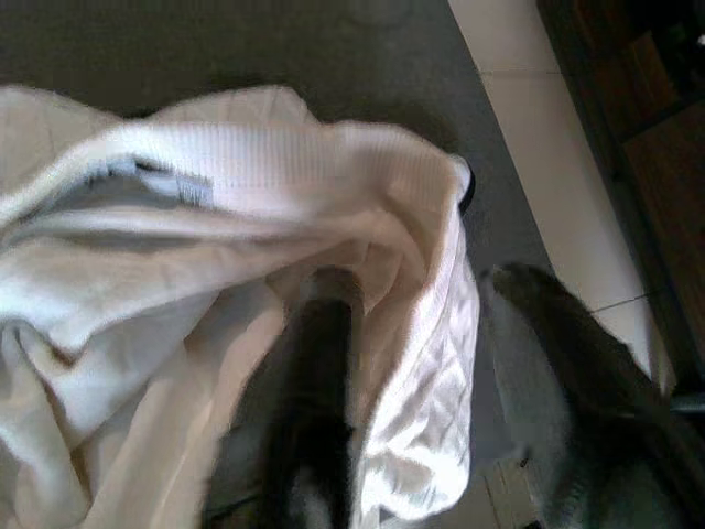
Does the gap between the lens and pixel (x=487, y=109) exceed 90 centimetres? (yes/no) No.
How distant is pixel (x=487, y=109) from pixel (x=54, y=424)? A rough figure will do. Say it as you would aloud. Thirty-seven centimetres.
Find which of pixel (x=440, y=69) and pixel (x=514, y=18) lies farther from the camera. Pixel (x=514, y=18).
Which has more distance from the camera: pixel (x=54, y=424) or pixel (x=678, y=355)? Pixel (x=678, y=355).
